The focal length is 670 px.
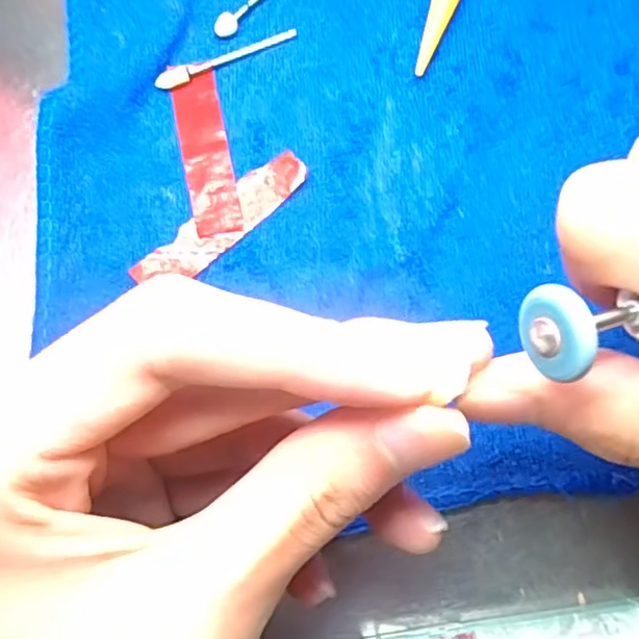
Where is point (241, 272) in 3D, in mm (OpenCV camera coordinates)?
(-23, -14, 195)

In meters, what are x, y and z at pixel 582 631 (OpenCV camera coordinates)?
(0.064, 0.076, 0.163)

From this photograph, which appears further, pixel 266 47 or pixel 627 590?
pixel 266 47

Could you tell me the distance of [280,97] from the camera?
209 millimetres

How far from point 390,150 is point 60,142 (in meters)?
0.10

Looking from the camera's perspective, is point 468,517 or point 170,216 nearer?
point 468,517

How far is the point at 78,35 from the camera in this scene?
0.709 ft

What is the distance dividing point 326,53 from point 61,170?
0.09 metres

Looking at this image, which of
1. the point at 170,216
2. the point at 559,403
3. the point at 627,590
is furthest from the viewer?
the point at 170,216

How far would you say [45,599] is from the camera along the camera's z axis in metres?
0.11

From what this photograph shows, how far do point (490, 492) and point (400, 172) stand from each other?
96 millimetres

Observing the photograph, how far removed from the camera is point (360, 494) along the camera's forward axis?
121mm

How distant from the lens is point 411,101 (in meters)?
0.21

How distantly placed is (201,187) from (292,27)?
0.206ft

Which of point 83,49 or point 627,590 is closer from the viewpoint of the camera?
point 627,590

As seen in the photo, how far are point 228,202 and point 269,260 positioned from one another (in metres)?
0.02

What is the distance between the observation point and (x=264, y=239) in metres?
0.20

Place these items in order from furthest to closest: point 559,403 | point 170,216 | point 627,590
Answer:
1. point 170,216
2. point 627,590
3. point 559,403

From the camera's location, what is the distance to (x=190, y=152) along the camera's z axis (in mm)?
202

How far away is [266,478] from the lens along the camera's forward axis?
0.12 m

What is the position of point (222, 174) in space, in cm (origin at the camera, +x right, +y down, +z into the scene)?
(-2.9, -4.3, 20.0)

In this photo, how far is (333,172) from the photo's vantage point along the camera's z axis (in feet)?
0.66

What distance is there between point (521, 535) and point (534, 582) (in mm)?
12
